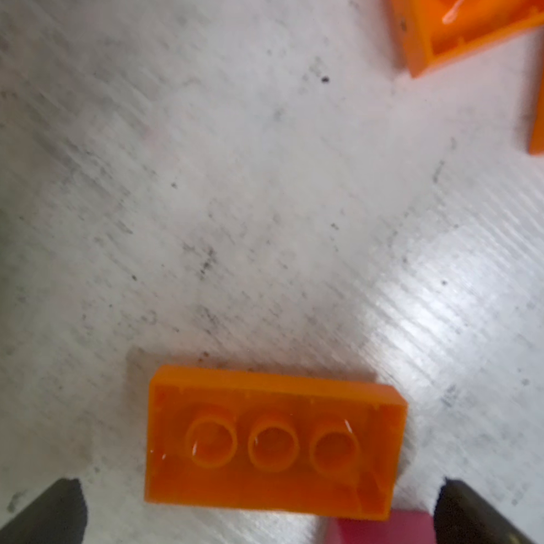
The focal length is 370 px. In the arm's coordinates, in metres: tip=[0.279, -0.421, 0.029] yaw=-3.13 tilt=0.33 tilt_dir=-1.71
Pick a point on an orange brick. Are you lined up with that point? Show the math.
Orange brick: at (274, 443)
Going straight down, the gripper lands at: (259, 498)
Error right in the image ≈ 0.004 m
Error up in the image ≈ 0.013 m
Image right, in the arm's axes = (cos(yaw), sin(yaw)) = (cos(-3.13), sin(-3.13)) = (-1.000, -0.012)
Image up, in the arm's axes = (-sin(yaw), cos(yaw)) = (0.012, -1.000)
Move = error right × image right + error up × image up = 0.004 × (-1.000, -0.012) + 0.013 × (0.012, -1.000) = (-0.004, -0.013) m
Target = tip + move = (0.279, -0.421) + (-0.004, -0.013) = (0.275, -0.434) m
Length of the move = √((-0.004)² + (-0.013)²) = 0.014 m
Lined up (within 0.02 m)? 0.014 < 0.02, so yes
